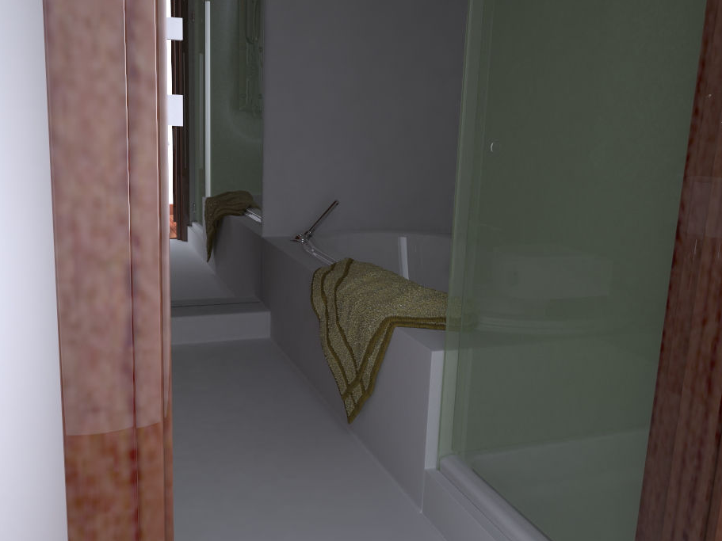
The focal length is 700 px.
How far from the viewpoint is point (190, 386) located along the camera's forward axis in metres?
2.68

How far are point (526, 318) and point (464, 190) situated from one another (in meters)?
0.37

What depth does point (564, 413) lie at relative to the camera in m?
1.41

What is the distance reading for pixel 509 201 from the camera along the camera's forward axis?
155 centimetres

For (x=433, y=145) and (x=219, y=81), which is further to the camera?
(x=433, y=145)

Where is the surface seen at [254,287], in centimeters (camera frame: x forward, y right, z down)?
(341, -52, 8)

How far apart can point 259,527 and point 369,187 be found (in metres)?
2.09

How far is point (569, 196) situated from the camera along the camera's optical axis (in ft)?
4.48

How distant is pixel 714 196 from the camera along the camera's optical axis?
2.97ft

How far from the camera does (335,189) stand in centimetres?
348

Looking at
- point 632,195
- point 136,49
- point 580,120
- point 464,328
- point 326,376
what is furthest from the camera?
point 326,376

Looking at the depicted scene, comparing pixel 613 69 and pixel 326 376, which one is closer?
pixel 613 69

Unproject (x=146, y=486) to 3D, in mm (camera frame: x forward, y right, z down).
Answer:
(613, -188, 189)

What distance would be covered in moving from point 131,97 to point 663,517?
94 cm

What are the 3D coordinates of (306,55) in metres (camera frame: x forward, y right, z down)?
(3.29, -0.26, -1.01)

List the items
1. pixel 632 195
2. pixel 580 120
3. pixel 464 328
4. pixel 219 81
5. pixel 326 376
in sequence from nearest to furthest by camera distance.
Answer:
pixel 632 195 < pixel 580 120 < pixel 464 328 < pixel 326 376 < pixel 219 81

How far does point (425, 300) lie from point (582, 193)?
0.83m

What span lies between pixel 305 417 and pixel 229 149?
1388 millimetres

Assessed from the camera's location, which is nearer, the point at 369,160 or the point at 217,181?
the point at 217,181

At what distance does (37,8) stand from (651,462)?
997mm

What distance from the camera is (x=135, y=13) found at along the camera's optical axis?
53cm

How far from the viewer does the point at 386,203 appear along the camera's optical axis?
3.60 meters

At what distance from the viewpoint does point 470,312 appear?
1.73 metres
